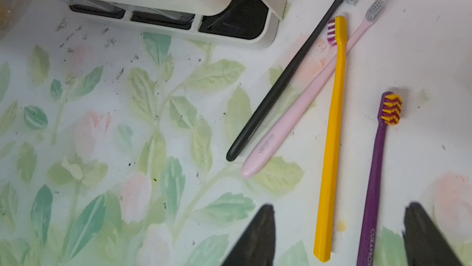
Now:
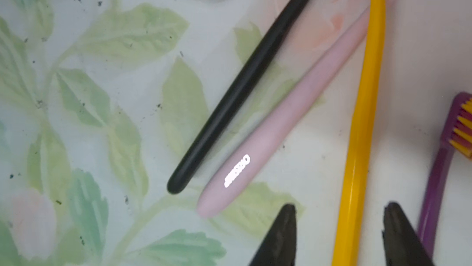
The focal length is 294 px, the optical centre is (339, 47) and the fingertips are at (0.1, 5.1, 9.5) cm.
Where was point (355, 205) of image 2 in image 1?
[333, 167]
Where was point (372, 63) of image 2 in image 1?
[339, 83]
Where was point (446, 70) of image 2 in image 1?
[379, 83]
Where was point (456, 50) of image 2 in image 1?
[383, 71]
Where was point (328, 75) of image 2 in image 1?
[317, 90]
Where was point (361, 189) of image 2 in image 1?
[336, 157]
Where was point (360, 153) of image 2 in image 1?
[335, 135]
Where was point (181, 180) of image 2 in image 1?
[231, 155]
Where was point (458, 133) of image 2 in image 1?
[384, 111]
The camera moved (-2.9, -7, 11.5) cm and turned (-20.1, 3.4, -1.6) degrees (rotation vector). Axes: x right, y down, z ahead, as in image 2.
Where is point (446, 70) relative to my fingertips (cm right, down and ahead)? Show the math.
In image 1: (379, 83)
Lens distortion: small
Corrected for the turn = (379, 83) rotated by (20.1, -3.4, 1.6) degrees = (362, -21)
Shift in y = -21 - 70 = -91 px
Pixels from centre = -21 - 47 = -68 px
Depth = (focal length × move down - pixels from centre × move ahead) / shift = (294 × (-7) - (-68) × 11.5) / (-91) = (-2058 - (-782)) / (-91) = -1276 / (-91) = 14.0 cm
Right of the camera = (x - centre x) × depth / focal length = (446 - 339) × 14.0 / 294 = 5.1 cm
Down from the camera = (y - centre y) × depth / focal length = (70 - 47) × 14.0 / 294 = 1.1 cm
From the fingertips = (right, down, depth) - fingertips = (5.1, 1.1, 14.0) - (0.1, 5.1, 9.5) = (5.0, -4.0, 4.5) cm
Between the fingers? no
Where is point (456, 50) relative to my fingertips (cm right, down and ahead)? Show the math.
In image 1: (383, 71)
Lens distortion: small
Corrected for the turn = (383, 71) rotated by (20.1, -3.4, 1.6) degrees = (367, -33)
Shift in x = 367 - 456 = -89 px
Pixels from centre = 367 - 339 = 28 px
Depth = (focal length × move right - pixels from centre × move ahead) / shift = (294 × (-2.9) - 28 × 11.5) / (-89) = (-852.6 - 322) / (-89) = -1174.6 / (-89) = 13.2 cm
Right of the camera = (x - centre x) × depth / focal length = (456 - 339) × 13.2 / 294 = 5.3 cm
Down from the camera = (y - centre y) × depth / focal length = (50 - 47) × 13.2 / 294 = 0.1 cm
From the fingertips = (right, down, depth) - fingertips = (5.3, 0.1, 13.2) - (0.1, 5.1, 9.5) = (5.2, -5.0, 3.7) cm
Between the fingers? no
